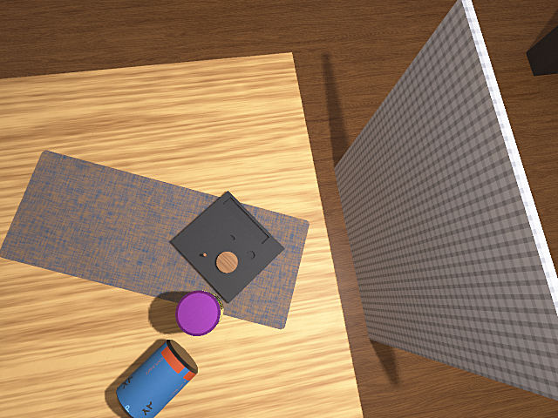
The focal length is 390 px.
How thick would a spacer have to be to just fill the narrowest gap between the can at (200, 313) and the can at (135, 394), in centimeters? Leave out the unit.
3.5

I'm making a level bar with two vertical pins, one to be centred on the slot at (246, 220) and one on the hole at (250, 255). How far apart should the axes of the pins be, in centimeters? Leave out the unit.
6.5

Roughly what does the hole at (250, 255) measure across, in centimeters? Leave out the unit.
1.5

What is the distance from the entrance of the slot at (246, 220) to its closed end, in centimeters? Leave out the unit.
0.6

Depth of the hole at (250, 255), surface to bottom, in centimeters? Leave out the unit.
0.5

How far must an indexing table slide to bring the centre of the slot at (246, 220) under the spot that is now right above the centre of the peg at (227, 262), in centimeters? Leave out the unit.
8.5

